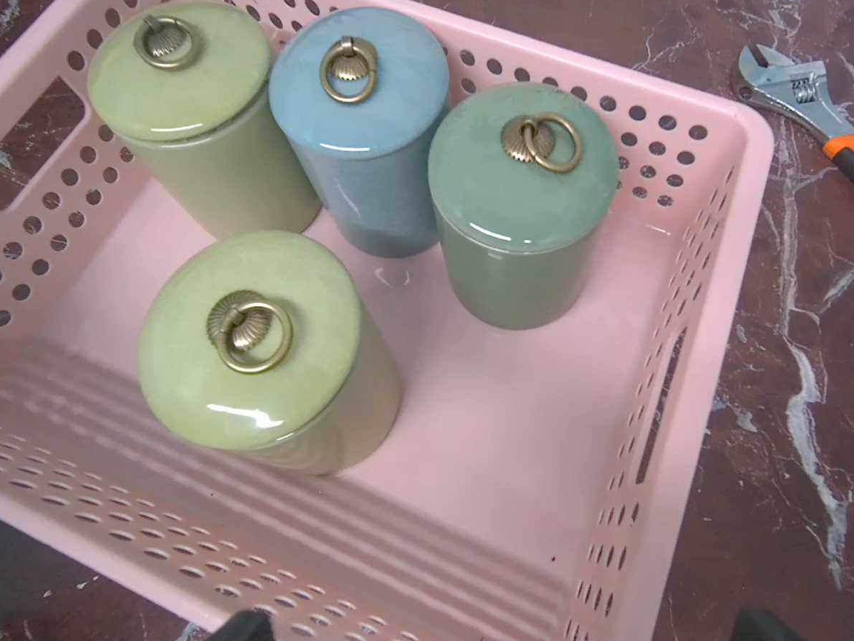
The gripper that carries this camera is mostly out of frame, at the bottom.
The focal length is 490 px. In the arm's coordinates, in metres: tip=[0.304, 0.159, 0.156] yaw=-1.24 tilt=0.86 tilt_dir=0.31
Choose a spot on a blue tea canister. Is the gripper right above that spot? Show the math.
Blue tea canister: at (360, 74)
Going straight down, the gripper lands at: (493, 600)
Gap right in the picture ≈ -0.058 m
Gap up in the picture ≈ 0.190 m
Picture right, in the arm's axes = (cos(yaw), sin(yaw)) = (cos(-1.24), sin(-1.24)) = (0.325, -0.946)
Picture up, in the arm's axes = (-sin(yaw), cos(yaw)) = (0.946, 0.325)
Move = gap right × picture right + gap up × picture up = -0.058 × (0.325, -0.946) + 0.190 × (0.946, 0.325) = (0.161, 0.117) m
Goal = tip + move = (0.304, 0.159) + (0.161, 0.117) = (0.465, 0.276) m
Length of the move = √(0.161² + 0.117²) = 0.199 m
Lined up (within 0.02 m)? 0.199 ≥ 0.02, so no
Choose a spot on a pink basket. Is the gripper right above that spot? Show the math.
Pink basket: at (456, 578)
Going straight down, the gripper lands at: (493, 600)
Gap right in the picture ≈ -0.017 m
Gap up in the picture ≈ 0.009 m
Picture right, in the arm's axes = (cos(yaw), sin(yaw)) = (cos(-1.24), sin(-1.24)) = (0.325, -0.946)
Picture up, in the arm's axes = (-sin(yaw), cos(yaw)) = (0.946, 0.325)
Move = gap right × picture right + gap up × picture up = -0.017 × (0.325, -0.946) + 0.009 × (0.946, 0.325) = (0.003, 0.019) m
Goal = tip + move = (0.304, 0.159) + (0.003, 0.019) = (0.307, 0.178) m
Length of the move = √(0.003² + 0.019²) = 0.019 m
Lined up (within 0.02 m)? 0.019 < 0.02, so yes
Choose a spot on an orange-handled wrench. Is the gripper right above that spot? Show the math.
Orange-handled wrench: at (782, 86)
Going straight down, the gripper lands at: (493, 600)
Gap right in the picture ≈ 0.185 m
Gap up in the picture ≈ 0.283 m
Picture right, in the arm's axes = (cos(yaw), sin(yaw)) = (cos(-1.24), sin(-1.24)) = (0.325, -0.946)
Picture up, in the arm's axes = (-sin(yaw), cos(yaw)) = (0.946, 0.325)
Move = gap right × picture right + gap up × picture up = 0.185 × (0.325, -0.946) + 0.283 × (0.946, 0.325) = (0.328, -0.083) m
Goal = tip + move = (0.304, 0.159) + (0.328, -0.083) = (0.632, 0.076) m
Length of the move = √(0.328² + (-0.083)²) = 0.338 m
Lined up (within 0.02 m)? 0.338 ≥ 0.02, so no
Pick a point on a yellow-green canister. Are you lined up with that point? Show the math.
Yellow-green canister: at (268, 377)
Going straight down, the gripper lands at: (493, 600)
Gap right in the picture ≈ -0.077 m
Gap up in the picture ≈ 0.066 m
Picture right, in the arm's axes = (cos(yaw), sin(yaw)) = (cos(-1.24), sin(-1.24)) = (0.325, -0.946)
Picture up, in the arm's axes = (-sin(yaw), cos(yaw)) = (0.946, 0.325)
Move = gap right × picture right + gap up × picture up = -0.077 × (0.325, -0.946) + 0.066 × (0.946, 0.325) = (0.037, 0.094) m
Goal = tip + move = (0.304, 0.159) + (0.037, 0.094) = (0.341, 0.253) m
Length of the move = √(0.037² + 0.094²) = 0.101 m
Lined up (within 0.02 m)? 0.101 ≥ 0.02, so no
